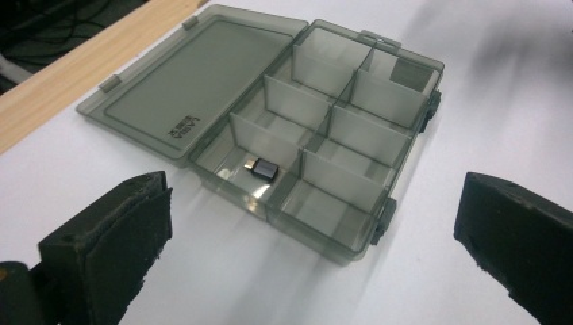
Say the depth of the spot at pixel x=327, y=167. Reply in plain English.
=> Depth: 0.206 metres.
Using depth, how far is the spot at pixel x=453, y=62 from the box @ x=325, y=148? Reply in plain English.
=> Somewhere around 0.193 metres.
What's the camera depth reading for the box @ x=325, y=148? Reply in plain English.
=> About 0.256 metres from the camera.
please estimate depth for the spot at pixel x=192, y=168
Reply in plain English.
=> It's about 0.204 metres away.
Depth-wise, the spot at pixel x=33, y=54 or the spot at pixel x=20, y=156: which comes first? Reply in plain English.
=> That would be the spot at pixel x=20, y=156.
